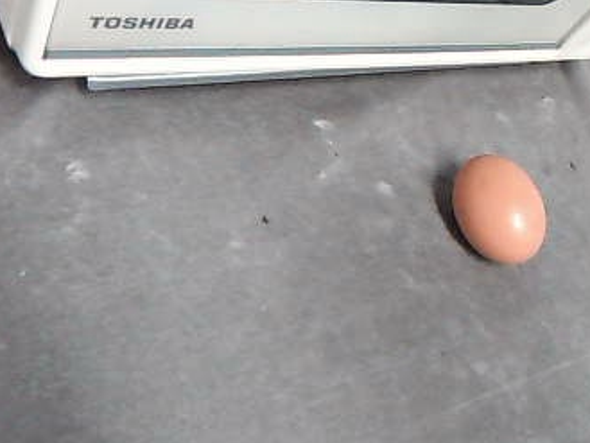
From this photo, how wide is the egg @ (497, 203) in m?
roughly 0.045 meters
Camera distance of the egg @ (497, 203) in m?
roughly 0.405 meters
